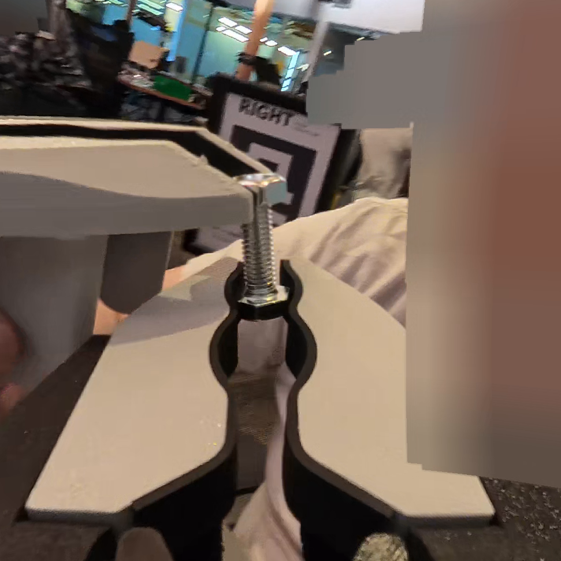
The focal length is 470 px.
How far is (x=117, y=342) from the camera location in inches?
3.62

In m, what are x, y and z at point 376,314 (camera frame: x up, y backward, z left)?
(-0.008, -0.104, -0.021)

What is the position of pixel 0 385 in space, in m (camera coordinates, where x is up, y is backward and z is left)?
(-0.030, -0.130, 0.080)

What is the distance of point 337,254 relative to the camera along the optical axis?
13.83 inches

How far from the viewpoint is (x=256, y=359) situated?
393 mm

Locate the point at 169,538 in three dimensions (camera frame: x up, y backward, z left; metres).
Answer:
(-0.039, -0.068, 0.016)

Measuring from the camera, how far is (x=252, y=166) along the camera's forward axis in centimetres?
11.3

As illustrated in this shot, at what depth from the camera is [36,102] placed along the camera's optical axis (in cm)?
205.0

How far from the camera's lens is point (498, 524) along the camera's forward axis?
0.063 metres

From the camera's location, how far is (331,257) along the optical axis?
0.352 metres

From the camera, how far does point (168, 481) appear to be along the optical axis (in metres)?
0.066

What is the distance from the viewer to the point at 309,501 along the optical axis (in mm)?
71
